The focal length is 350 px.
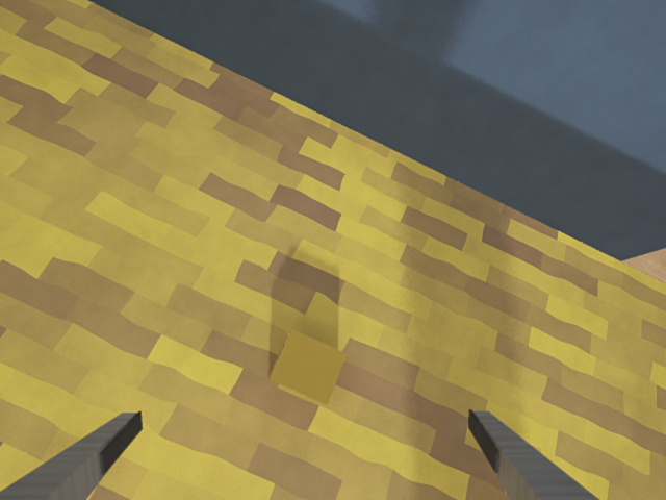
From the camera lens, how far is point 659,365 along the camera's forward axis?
31.0 centimetres

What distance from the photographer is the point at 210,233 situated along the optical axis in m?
0.272

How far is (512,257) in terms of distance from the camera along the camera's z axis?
12.46 inches

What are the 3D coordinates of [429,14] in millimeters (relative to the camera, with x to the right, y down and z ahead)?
(138, -338, 506)

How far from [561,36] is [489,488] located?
1.749ft

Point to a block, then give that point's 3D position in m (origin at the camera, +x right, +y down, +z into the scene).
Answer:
(308,367), at (-0.016, 0.076, 0.227)

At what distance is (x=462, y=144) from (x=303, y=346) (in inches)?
23.55

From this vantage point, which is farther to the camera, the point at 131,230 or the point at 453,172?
the point at 453,172

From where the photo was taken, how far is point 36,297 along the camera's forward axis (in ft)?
0.775

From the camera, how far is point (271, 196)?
291 mm

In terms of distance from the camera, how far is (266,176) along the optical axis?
296mm

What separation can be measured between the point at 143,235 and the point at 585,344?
37.2cm

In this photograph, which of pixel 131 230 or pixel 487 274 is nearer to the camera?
pixel 131 230

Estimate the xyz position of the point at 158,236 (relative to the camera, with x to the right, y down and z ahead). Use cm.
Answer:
(-13.0, -1.0, 26.4)

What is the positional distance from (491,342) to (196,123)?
1.004 ft

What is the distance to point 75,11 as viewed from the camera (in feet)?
1.022

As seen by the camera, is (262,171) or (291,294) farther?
(262,171)

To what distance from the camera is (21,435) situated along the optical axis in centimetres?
21.2
